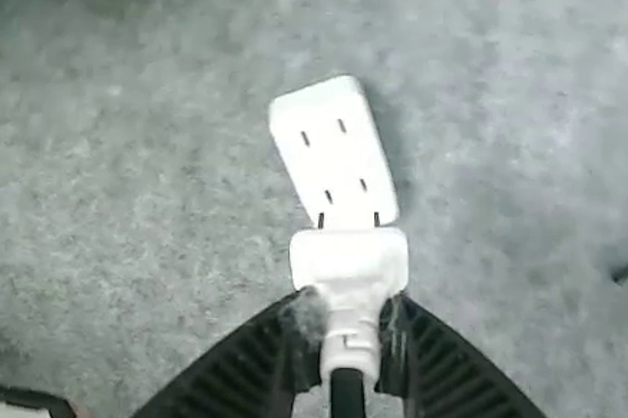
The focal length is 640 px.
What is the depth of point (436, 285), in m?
0.251
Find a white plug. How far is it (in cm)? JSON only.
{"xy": [347, 261], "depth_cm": 12.8}
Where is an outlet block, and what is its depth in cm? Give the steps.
Location: (334, 153)
Opposite edges: (289, 175), (380, 144)
Size in pixels = √((380 − 289)² + (175 − 144)²) = 96 px
Actual size ≈ 3.1 cm
Distance = focal length × actual size ÷ size in pixels = 640 × 3.1 ÷ 96 = 20.7 cm
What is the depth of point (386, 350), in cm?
11.9
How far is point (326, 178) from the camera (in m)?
0.207
